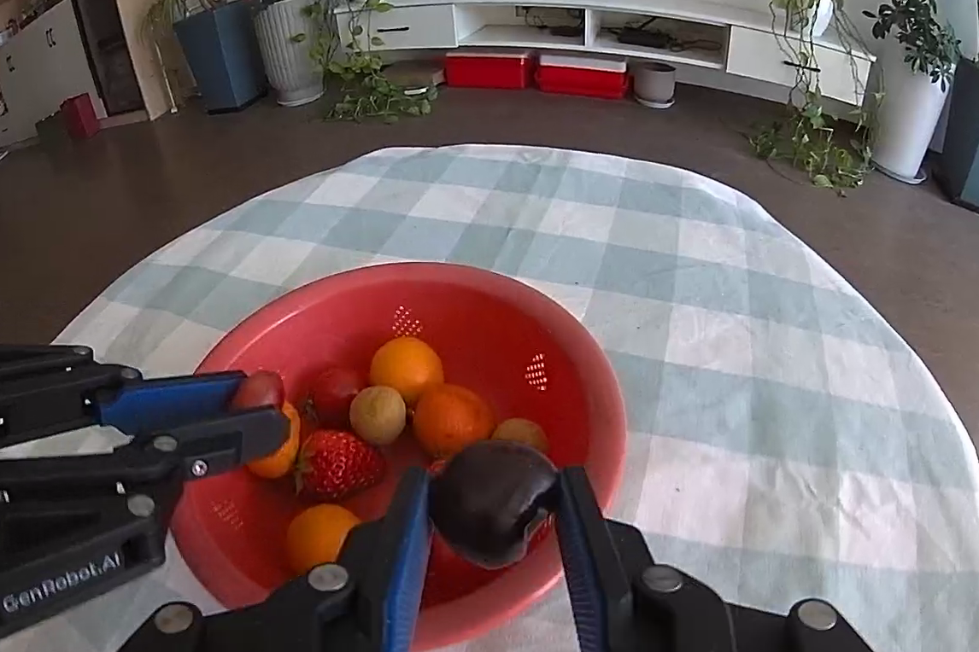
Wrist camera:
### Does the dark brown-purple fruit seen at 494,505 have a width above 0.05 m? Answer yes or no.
No.

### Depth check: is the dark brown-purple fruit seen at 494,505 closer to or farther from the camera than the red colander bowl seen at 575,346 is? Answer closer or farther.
closer

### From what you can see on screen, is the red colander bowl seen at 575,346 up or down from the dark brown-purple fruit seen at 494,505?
up

